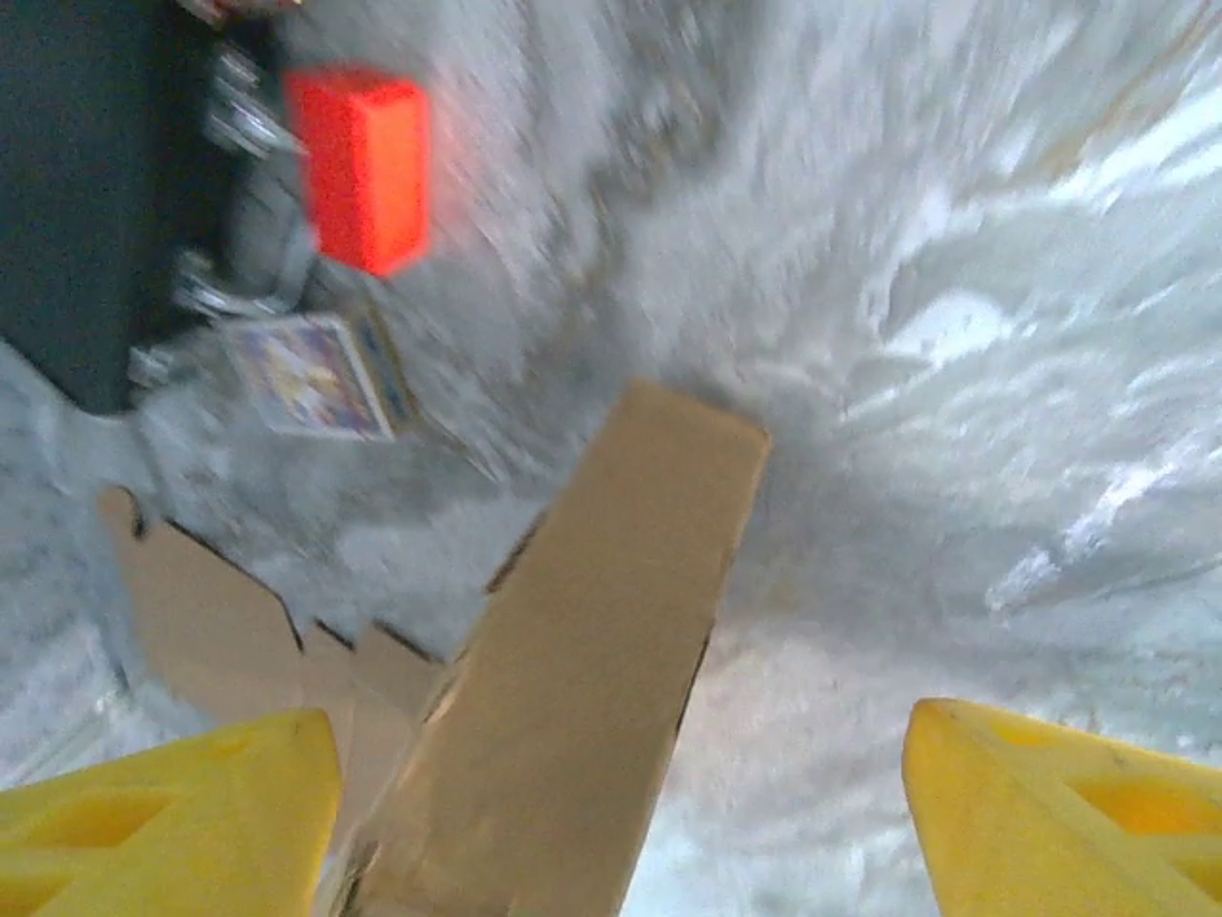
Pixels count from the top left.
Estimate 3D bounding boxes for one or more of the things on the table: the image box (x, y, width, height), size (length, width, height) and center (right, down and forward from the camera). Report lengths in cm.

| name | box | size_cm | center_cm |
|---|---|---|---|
| red box | [288, 67, 142, 210] | [6.3, 3.2, 3.0] | [-8.4, -10.1, 25.9] |

